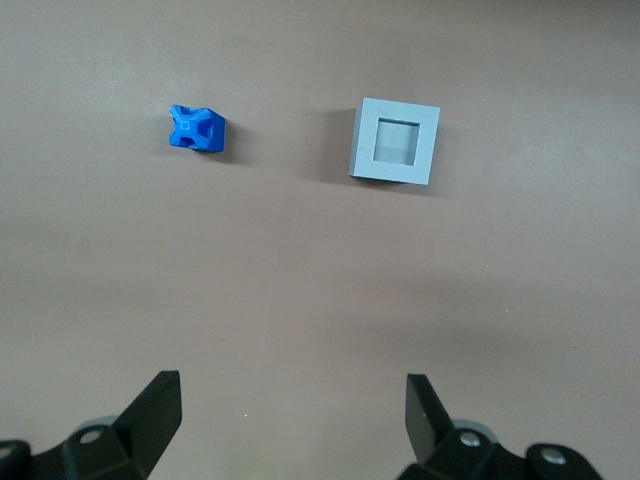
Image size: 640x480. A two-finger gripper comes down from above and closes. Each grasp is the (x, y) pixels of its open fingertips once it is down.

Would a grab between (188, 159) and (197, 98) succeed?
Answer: Yes

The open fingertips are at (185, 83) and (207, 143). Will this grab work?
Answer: No

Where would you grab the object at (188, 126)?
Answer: [[195, 160], [198, 97]]

